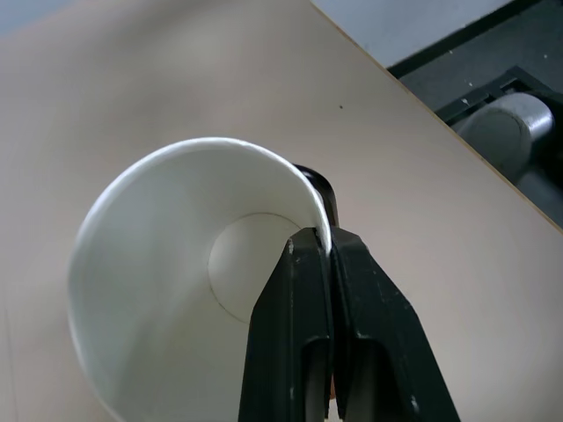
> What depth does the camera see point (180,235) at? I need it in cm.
12.6 cm
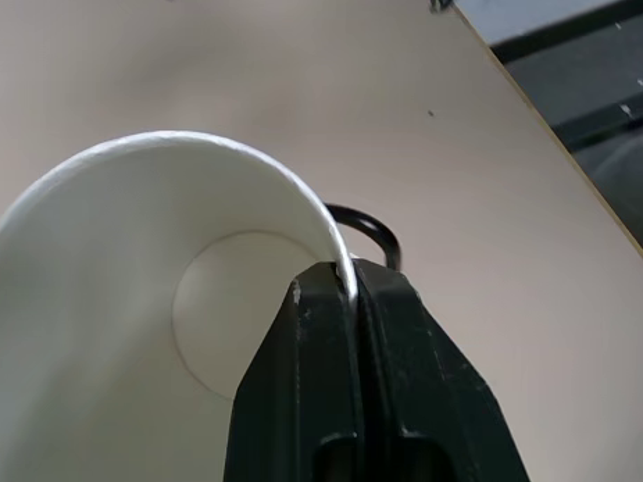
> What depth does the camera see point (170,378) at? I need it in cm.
15.0 cm
